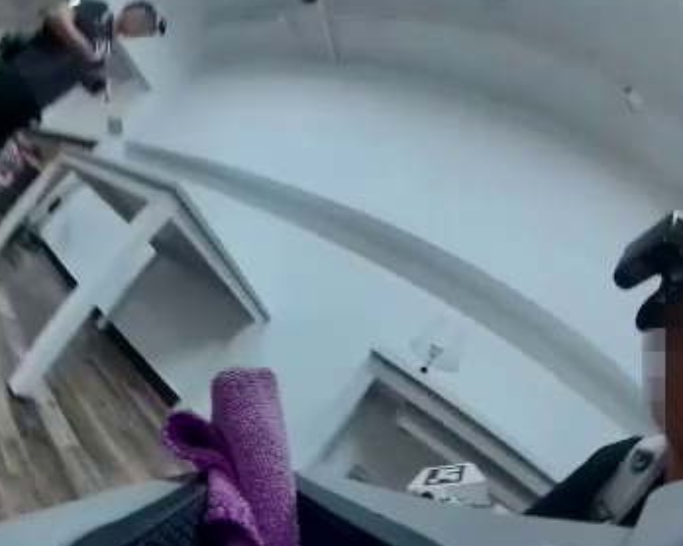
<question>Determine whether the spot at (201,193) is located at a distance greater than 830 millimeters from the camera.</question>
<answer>Yes.</answer>
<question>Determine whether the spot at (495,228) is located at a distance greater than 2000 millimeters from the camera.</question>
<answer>No.</answer>
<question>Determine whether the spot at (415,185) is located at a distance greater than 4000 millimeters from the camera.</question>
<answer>No.</answer>
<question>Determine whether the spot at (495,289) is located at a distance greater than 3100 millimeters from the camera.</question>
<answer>No.</answer>
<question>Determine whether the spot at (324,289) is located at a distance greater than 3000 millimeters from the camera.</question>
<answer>No.</answer>
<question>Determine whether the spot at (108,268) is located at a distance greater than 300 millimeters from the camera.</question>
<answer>Yes.</answer>
